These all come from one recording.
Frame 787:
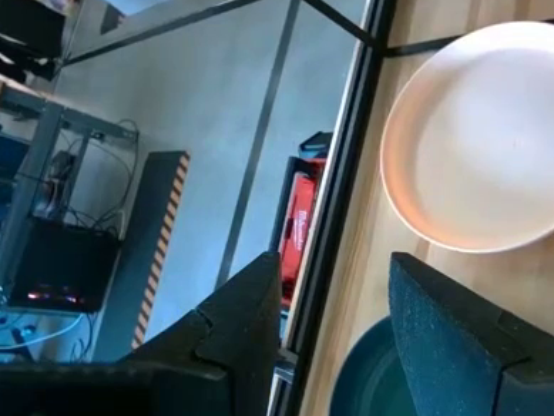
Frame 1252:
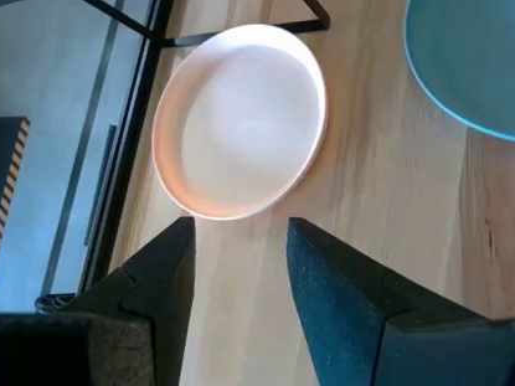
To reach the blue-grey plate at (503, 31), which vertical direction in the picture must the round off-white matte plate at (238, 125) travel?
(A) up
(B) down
(A)
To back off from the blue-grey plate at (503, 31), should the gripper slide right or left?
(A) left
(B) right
(A)
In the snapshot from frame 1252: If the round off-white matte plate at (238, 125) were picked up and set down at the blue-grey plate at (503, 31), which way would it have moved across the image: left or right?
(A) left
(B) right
(B)
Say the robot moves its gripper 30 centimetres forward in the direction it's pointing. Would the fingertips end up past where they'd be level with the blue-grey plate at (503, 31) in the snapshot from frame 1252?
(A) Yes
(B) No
(A)
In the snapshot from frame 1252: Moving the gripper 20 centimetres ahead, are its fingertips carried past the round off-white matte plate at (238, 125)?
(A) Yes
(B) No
(B)
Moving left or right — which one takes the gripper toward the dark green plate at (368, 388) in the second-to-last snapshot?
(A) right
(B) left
(A)
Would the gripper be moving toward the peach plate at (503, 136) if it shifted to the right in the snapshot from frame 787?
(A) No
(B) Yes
(B)
